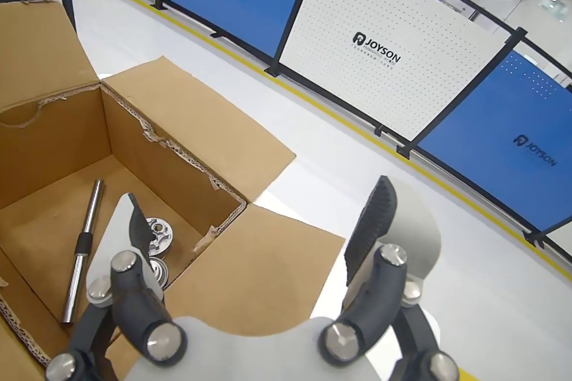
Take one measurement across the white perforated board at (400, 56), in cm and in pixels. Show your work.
True span ~ 141.9 cm
Edges: (303, 0), (459, 91)
Span in the image = sqrt((459 - 303)**2 + (91 - 0)**2) = 181 px
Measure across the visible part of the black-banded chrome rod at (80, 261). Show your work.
True span ~ 21.2 cm
Edges: (66, 323), (99, 179)
Span in the image = sqrt((99 - 66)**2 + (323 - 179)**2) = 148 px
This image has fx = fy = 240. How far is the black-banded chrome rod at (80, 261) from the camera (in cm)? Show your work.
Depth = focal length * true span / span in the image = 240 * 21.2 / 148 = 34.4 cm
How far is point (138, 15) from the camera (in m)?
2.136
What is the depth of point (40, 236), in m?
0.336
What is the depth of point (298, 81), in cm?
229.4
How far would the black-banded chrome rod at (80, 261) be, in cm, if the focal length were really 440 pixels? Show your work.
Depth = focal length * true span / span in the image = 440 * 21.2 / 148 = 63.0 cm
